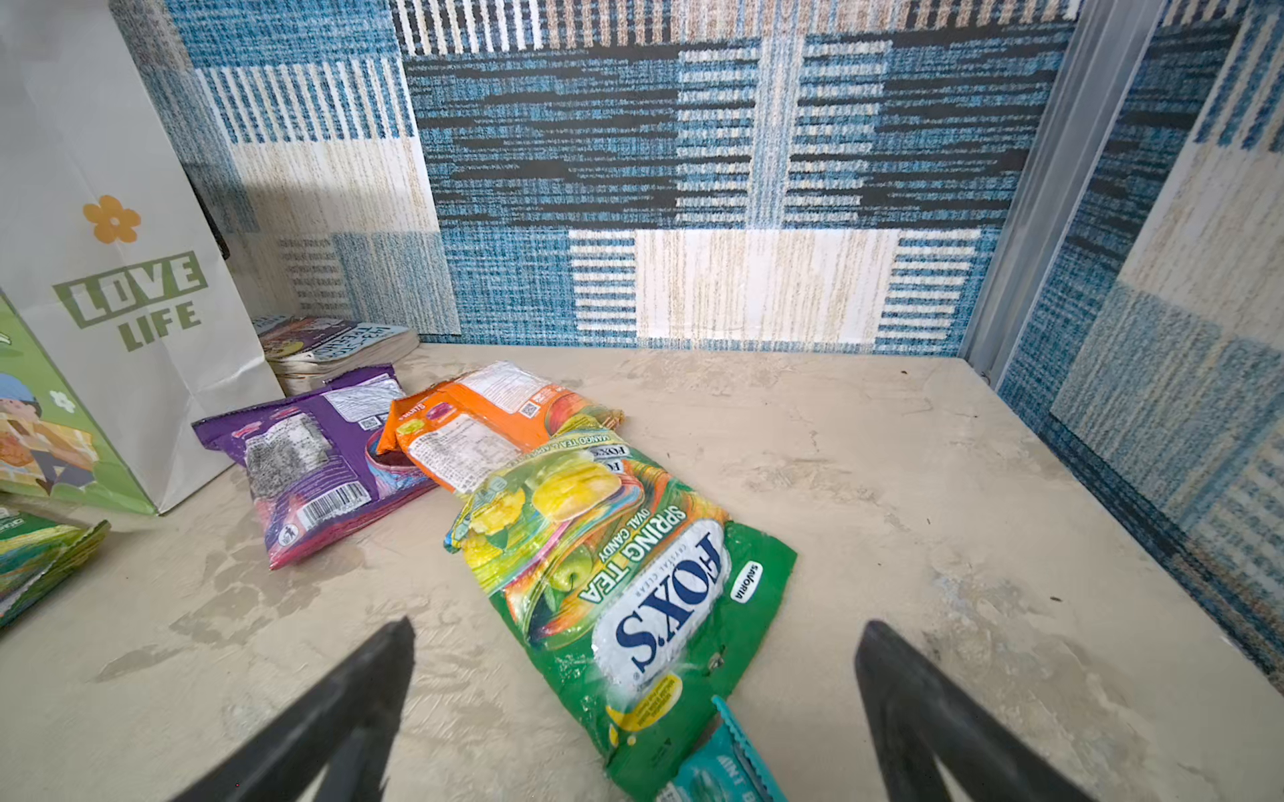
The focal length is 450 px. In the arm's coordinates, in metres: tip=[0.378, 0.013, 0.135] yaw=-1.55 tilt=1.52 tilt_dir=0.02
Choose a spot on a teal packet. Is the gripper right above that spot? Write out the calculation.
Teal packet: at (724, 772)
Going straight down, the gripper lands: below the picture
Error right in the picture ≈ 0.031 m
Error up in the picture ≈ 0.018 m
Picture right, in the arm's axes = (cos(yaw), sin(yaw)) = (cos(-1.55), sin(-1.55)) = (0.021, -1.000)
Picture up, in the arm's axes = (-sin(yaw), cos(yaw)) = (1.000, 0.021)
Move = error right × picture right + error up × picture up = 0.031 × (0.021, -1.000) + 0.018 × (1.000, 0.021) = (0.019, -0.031) m
New position = tip + move = (0.378, 0.013) + (0.019, -0.031) = (0.397, -0.018) m
Distance to move = √(0.019² + (-0.031)²) = 0.036 m
Lined up (within 0.02 m)? 0.036 ≥ 0.02, so no
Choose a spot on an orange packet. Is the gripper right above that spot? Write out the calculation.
Orange packet: at (488, 416)
Going straight down, the gripper lands: below the picture
Error right in the picture ≈ -0.104 m
Error up in the picture ≈ 0.221 m
Picture right, in the arm's axes = (cos(yaw), sin(yaw)) = (cos(-1.55), sin(-1.55)) = (0.021, -1.000)
Picture up, in the arm's axes = (-sin(yaw), cos(yaw)) = (1.000, 0.021)
Move = error right × picture right + error up × picture up = -0.104 × (0.021, -1.000) + 0.221 × (1.000, 0.021) = (0.219, 0.109) m
New position = tip + move = (0.378, 0.013) + (0.219, 0.109) = (0.597, 0.122) m
Distance to move = √(0.219² + 0.109²) = 0.245 m
Lined up (within 0.02 m)? 0.245 ≥ 0.02, so no
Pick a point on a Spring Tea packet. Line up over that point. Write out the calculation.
Spring Tea packet: at (635, 589)
Going straight down, the gripper lands: below the picture
Error right in the picture ≈ 0.001 m
Error up in the picture ≈ 0.083 m
Picture right, in the arm's axes = (cos(yaw), sin(yaw)) = (cos(-1.55), sin(-1.55)) = (0.021, -1.000)
Picture up, in the arm's axes = (-sin(yaw), cos(yaw)) = (1.000, 0.021)
Move = error right × picture right + error up × picture up = 0.001 × (0.021, -1.000) + 0.083 × (1.000, 0.021) = (0.083, 0.001) m
New position = tip + move = (0.378, 0.013) + (0.083, 0.001) = (0.461, 0.014) m
Distance to move = √(0.083² + 0.001²) = 0.083 m
Lined up before moving (within 0.02 m)? 0.083 ≥ 0.02, so no
